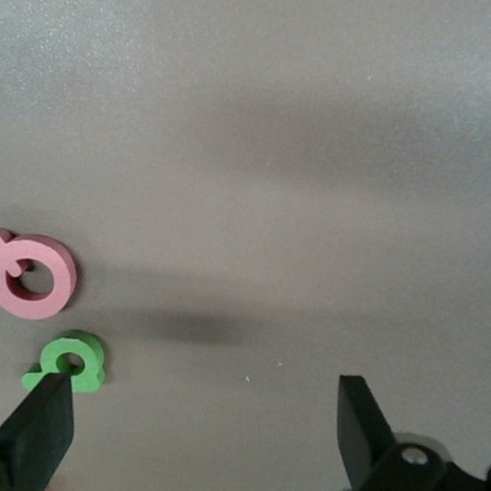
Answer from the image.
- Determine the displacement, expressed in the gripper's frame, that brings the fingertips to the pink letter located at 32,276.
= 71 millimeters left / 34 millimeters up / 41 millimeters forward
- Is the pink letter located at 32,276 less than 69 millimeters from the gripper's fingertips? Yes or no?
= no
